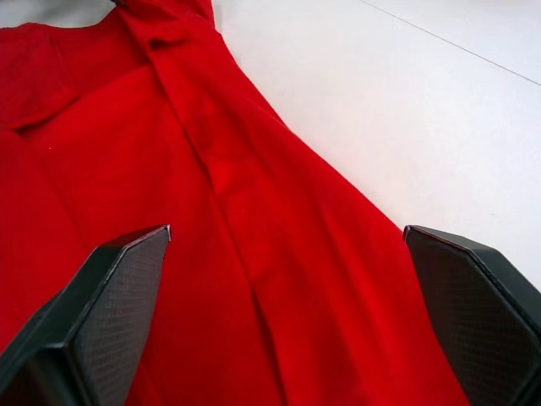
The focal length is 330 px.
Less than 530 mm from the camera: is that where the spot at [204, 112] is?
yes

which one is more distant the spot at [232, 217] or the spot at [113, 350]
the spot at [232, 217]

Is the spot at [352, 367] or is the spot at [99, 136] the farther one from the camera?
the spot at [99, 136]

Is the camera closer to the spot at [414, 135] than to the spot at [462, 268]?
no

